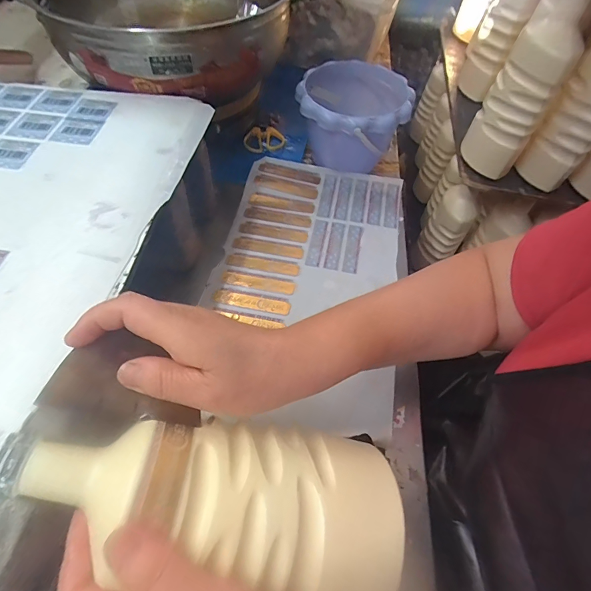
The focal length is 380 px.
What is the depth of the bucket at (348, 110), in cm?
57.1
